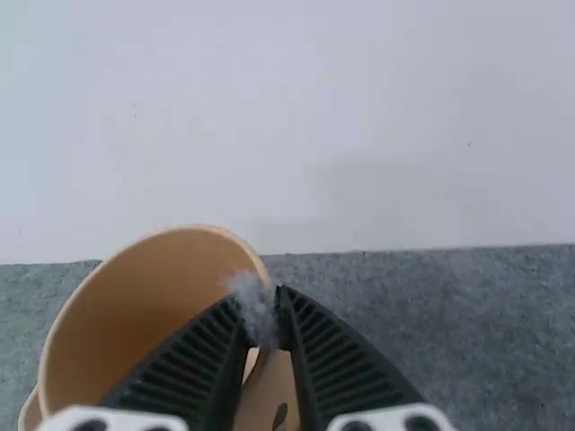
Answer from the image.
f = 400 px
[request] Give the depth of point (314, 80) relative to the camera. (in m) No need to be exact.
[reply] Roughly 0.30 m.
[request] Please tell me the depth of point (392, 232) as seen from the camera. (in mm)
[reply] Roughly 404 mm.
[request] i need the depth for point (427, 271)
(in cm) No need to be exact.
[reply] Roughly 39 cm.
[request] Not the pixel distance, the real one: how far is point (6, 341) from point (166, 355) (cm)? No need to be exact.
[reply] Roughly 42 cm.
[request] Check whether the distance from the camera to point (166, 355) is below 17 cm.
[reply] Yep.
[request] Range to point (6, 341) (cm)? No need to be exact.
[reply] Roughly 41 cm.
